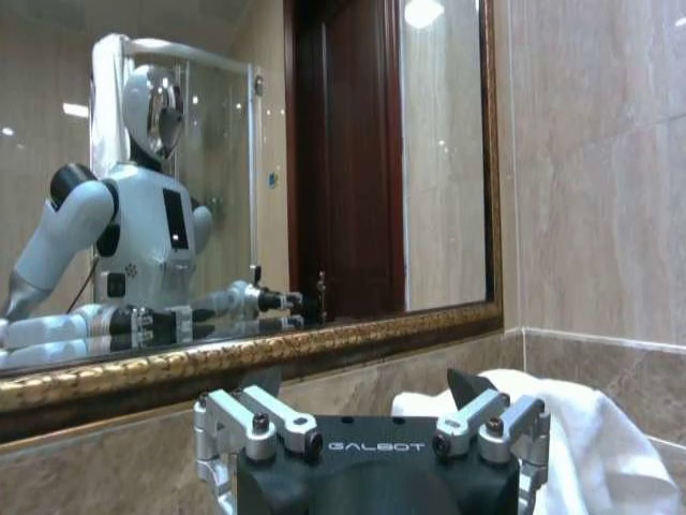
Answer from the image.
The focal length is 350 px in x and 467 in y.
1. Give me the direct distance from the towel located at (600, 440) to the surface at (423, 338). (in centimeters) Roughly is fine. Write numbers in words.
twenty-five centimetres
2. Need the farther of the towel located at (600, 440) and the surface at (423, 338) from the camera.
the surface at (423, 338)
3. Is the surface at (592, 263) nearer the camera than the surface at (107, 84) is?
yep
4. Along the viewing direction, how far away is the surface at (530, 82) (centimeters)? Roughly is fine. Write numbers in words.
seventy-seven centimetres
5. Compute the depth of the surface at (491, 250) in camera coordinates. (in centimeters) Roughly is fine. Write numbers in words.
seventy centimetres
